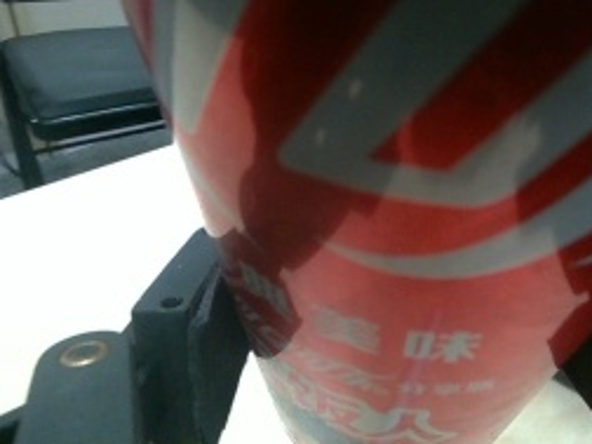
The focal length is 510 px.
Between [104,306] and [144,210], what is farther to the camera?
[144,210]

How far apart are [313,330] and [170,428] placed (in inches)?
1.14

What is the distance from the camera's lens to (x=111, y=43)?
3.891 ft

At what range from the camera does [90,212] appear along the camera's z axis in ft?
1.232

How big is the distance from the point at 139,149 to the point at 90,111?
0.613 m

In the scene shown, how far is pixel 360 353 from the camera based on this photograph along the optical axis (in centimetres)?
6.1

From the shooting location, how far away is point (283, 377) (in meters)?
0.079

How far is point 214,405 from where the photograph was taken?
0.079m

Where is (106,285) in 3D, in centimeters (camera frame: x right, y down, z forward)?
(-11.4, 3.9, 32.3)

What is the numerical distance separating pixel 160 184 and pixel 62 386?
1.171 ft

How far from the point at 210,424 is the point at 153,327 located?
18 millimetres

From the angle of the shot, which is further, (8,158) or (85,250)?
(8,158)

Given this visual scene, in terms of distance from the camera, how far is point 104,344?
0.226 feet

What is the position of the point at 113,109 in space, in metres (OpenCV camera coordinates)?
(-0.340, -0.213, 1.000)

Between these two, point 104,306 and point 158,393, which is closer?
point 158,393

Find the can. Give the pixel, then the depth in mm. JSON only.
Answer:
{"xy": [461, 193], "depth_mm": 40}

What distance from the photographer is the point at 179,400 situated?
0.073m

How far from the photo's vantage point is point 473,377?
0.204 ft
